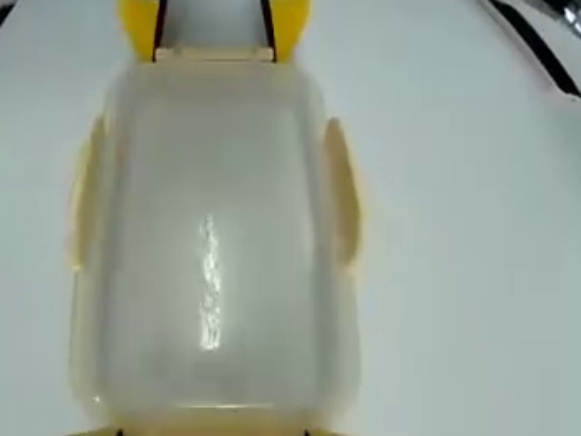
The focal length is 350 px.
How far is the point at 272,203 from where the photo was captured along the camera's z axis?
0.148 m

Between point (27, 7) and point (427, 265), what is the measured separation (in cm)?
37.2

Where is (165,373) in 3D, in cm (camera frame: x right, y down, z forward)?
(-4.3, 5.4, 11.1)

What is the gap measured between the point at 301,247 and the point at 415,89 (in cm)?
15.1

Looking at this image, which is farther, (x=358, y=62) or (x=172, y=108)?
(x=358, y=62)

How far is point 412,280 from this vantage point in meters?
0.164

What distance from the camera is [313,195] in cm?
15.4

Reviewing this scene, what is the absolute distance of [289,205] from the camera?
149 millimetres

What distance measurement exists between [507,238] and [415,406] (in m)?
0.115

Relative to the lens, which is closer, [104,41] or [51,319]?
[51,319]

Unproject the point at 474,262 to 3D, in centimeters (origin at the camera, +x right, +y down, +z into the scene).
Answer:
(10.2, 1.9, 17.6)

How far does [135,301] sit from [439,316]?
0.139m

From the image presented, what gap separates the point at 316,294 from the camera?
13.5cm

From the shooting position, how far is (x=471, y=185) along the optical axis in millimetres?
197

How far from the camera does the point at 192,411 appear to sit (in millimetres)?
106

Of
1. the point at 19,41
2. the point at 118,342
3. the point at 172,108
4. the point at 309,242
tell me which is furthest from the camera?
the point at 19,41

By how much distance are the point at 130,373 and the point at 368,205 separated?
0.132 metres

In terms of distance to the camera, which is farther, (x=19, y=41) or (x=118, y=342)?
(x=19, y=41)

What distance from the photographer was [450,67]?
244 millimetres

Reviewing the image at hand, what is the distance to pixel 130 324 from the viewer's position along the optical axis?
4.59 inches

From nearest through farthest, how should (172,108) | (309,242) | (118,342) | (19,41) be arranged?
(118,342) → (309,242) → (172,108) → (19,41)

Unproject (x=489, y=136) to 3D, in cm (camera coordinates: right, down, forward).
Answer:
(14.3, -6.2, 22.0)

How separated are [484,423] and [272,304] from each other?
0.437ft
